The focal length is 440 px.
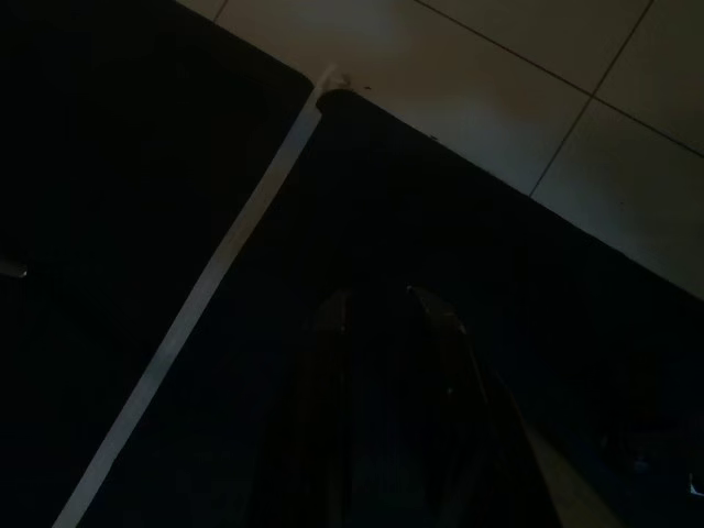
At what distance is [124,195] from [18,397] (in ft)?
1.205

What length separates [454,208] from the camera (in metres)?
0.668

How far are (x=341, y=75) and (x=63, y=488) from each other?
2.575 feet

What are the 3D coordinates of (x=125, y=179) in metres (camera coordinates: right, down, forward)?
(-0.366, -0.141, 0.706)

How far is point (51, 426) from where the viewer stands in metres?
0.693

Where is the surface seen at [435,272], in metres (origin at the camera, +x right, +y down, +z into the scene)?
(0.125, 0.008, 0.664)

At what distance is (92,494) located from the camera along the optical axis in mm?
684

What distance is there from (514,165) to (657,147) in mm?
213

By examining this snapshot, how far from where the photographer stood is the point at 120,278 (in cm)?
70.0

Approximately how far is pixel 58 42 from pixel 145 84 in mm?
170

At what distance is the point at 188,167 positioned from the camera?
699mm

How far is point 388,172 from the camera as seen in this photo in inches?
26.62

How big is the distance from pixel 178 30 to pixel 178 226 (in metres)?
0.321

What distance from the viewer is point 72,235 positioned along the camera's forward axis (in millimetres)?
708

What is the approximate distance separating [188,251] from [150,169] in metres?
0.148

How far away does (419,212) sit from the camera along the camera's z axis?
0.671 m

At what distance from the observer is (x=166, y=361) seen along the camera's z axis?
0.690 metres

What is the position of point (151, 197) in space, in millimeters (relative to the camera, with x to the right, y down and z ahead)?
(-323, -111, 702)
